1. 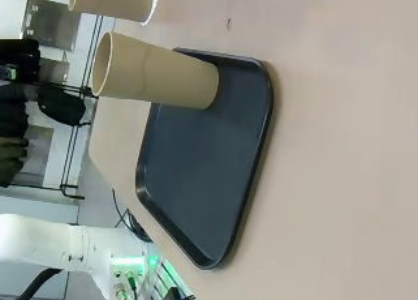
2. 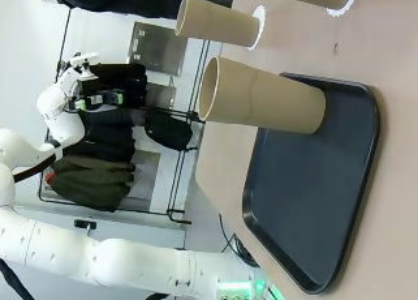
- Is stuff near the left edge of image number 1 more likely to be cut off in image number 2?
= no
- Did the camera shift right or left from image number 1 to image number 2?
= left
